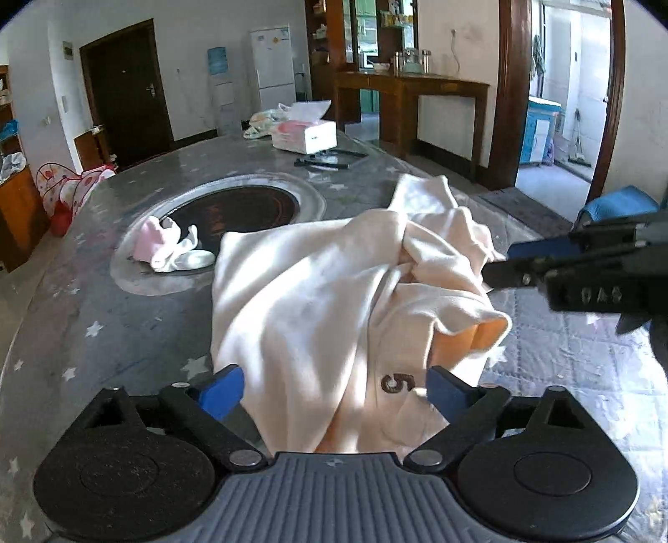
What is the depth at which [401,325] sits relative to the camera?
192mm

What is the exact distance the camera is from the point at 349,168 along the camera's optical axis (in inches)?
19.76

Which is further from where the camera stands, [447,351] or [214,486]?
[447,351]

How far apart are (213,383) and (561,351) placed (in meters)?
0.255

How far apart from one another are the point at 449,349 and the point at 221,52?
4389 millimetres

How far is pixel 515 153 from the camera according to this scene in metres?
1.805

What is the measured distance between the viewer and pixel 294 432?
0.161 metres

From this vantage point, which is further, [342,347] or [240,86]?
[240,86]

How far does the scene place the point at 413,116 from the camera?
7.555 feet

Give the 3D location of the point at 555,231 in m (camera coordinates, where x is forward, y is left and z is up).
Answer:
(1.568, -1.366, 0.391)

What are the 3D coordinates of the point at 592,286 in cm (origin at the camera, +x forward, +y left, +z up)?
(10.4, -11.4, 0.3)

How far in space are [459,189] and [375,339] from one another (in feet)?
6.913

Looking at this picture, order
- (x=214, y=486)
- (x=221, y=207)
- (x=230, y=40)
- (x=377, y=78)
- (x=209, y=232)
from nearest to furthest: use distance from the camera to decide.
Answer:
1. (x=214, y=486)
2. (x=209, y=232)
3. (x=221, y=207)
4. (x=377, y=78)
5. (x=230, y=40)

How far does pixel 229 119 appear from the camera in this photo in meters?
3.501

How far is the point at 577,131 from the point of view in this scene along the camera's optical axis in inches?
97.56

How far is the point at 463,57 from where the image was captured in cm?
158.0

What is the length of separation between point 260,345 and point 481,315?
15.1 centimetres

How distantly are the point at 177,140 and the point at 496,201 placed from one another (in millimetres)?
3922

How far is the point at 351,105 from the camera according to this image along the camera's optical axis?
11.222ft

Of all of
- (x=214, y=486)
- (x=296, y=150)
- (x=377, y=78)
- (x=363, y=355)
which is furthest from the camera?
(x=377, y=78)

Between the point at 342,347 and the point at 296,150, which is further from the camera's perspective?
the point at 296,150

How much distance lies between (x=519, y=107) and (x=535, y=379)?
7.152 ft

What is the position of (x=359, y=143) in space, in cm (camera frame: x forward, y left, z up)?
(62.7, -5.0, 33.1)
